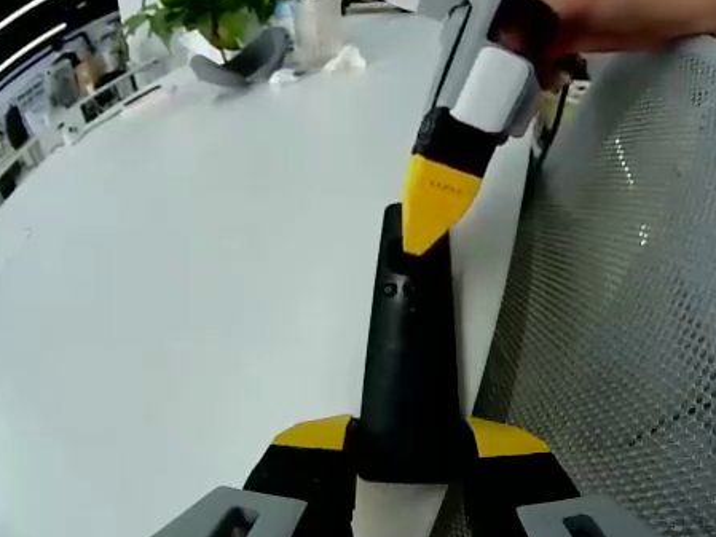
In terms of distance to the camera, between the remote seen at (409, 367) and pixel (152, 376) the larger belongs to pixel (152, 376).
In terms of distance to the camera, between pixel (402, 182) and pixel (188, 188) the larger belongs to pixel (188, 188).
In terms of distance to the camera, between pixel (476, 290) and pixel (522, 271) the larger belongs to pixel (522, 271).
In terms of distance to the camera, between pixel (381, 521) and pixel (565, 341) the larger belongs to pixel (565, 341).
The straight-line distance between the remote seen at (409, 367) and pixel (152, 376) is 13.8 cm.
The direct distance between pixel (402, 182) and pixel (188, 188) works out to 19.5 cm.
